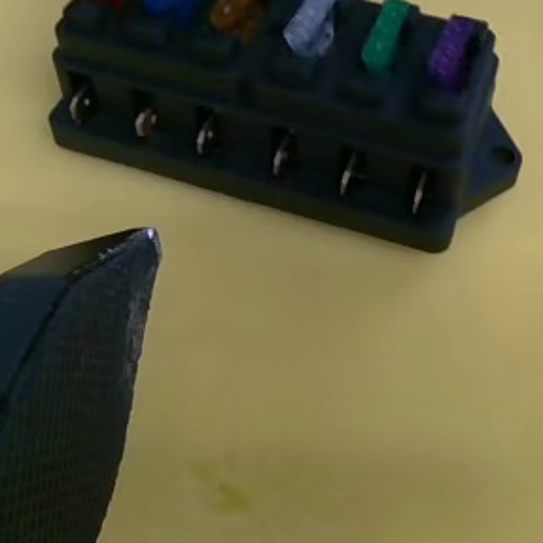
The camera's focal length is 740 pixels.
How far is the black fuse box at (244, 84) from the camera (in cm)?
16.9
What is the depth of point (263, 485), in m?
0.135
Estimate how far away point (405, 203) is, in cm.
16.1
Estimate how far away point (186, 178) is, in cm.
17.3
